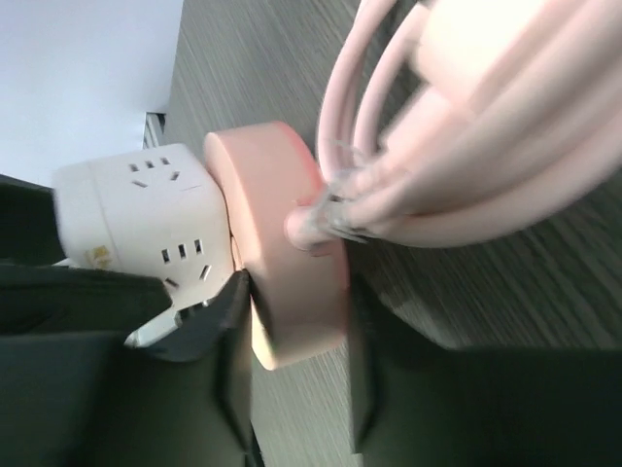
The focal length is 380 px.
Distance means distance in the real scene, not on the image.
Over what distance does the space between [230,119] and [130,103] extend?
255mm

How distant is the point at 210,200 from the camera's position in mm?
142

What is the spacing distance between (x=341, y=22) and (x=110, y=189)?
0.357ft

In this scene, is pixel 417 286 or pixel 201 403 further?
pixel 417 286

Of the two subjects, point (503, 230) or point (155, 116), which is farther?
point (155, 116)

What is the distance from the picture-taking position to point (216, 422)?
0.074m

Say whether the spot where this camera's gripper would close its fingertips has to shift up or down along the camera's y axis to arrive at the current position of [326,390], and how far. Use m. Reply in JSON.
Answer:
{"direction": "down", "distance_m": 0.063}

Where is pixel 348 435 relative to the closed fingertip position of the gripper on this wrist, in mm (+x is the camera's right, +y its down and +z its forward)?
(20, 80, 34)

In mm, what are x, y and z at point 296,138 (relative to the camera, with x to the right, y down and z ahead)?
(-6, -33, 135)

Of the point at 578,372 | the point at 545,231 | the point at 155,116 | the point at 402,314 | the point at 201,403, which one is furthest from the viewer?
the point at 155,116

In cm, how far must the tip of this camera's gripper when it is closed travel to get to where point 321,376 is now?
7.5

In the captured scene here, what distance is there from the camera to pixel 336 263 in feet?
0.395

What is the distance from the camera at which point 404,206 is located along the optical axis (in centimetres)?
8.2

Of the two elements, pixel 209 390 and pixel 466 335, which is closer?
pixel 209 390

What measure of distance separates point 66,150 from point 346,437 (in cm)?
46.3

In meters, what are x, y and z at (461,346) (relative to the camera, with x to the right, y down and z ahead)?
(0.048, 0.036, 0.121)

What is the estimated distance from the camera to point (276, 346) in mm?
125

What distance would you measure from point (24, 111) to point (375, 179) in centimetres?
45.5

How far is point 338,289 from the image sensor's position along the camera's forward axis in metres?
0.123

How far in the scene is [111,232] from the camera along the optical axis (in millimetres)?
131

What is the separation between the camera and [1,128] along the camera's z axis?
400mm

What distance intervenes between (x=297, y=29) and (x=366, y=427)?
0.539 feet

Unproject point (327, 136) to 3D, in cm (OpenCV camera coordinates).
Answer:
(0.5, -3.1, 12.1)

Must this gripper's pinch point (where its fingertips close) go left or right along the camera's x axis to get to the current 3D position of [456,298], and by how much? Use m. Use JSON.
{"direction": "right", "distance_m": 0.048}

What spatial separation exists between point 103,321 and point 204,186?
0.197ft

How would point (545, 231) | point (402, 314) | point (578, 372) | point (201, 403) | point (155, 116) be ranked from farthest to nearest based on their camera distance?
point (155, 116)
point (402, 314)
point (545, 231)
point (201, 403)
point (578, 372)

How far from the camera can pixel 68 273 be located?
0.124 meters
